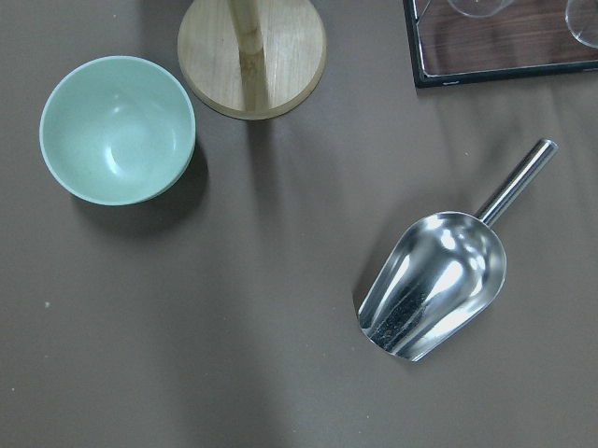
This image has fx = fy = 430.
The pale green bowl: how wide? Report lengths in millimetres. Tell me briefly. About 133 millimeters across.
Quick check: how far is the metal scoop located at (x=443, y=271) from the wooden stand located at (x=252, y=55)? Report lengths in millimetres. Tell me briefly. Straight line: 278 millimeters.
